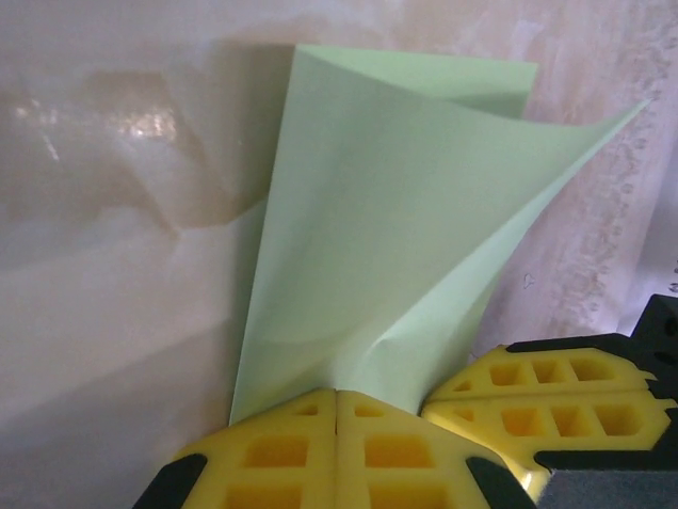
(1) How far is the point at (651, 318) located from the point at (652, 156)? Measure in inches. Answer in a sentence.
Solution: The point at (651, 318) and the point at (652, 156) sit about 11.9 inches from each other.
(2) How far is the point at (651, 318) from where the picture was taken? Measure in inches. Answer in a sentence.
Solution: From where the picture was taken, the point at (651, 318) is about 6.0 inches away.
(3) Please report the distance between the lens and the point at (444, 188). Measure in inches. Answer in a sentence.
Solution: The estimated depth of the point at (444, 188) from the camera is 4.1 inches.
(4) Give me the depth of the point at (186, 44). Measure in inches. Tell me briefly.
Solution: The depth of the point at (186, 44) is 2.0 inches.
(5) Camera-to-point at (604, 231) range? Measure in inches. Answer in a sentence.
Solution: In camera coordinates, the point at (604, 231) has a depth of 11.7 inches.
